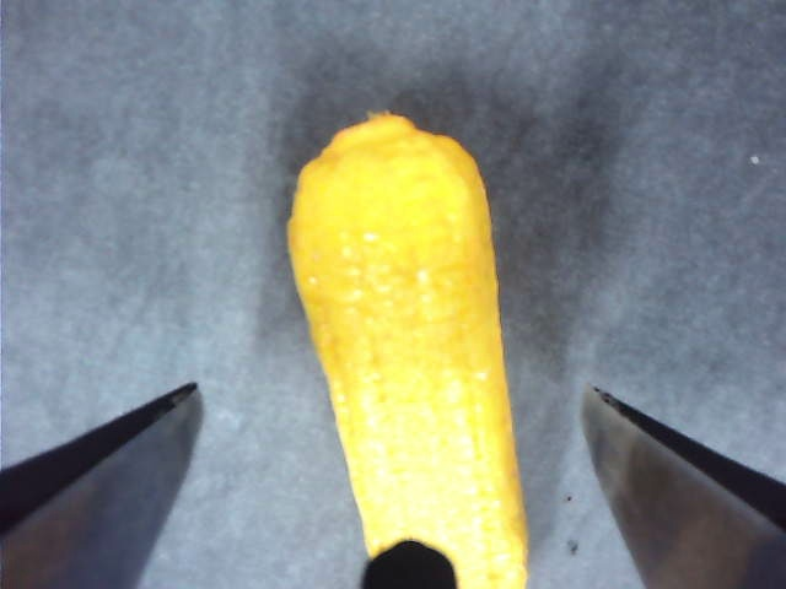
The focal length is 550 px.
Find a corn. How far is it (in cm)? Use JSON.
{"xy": [412, 368], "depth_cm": 10.9}
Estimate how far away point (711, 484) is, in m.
0.09
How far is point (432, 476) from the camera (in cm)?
11.6
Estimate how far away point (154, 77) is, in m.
0.14
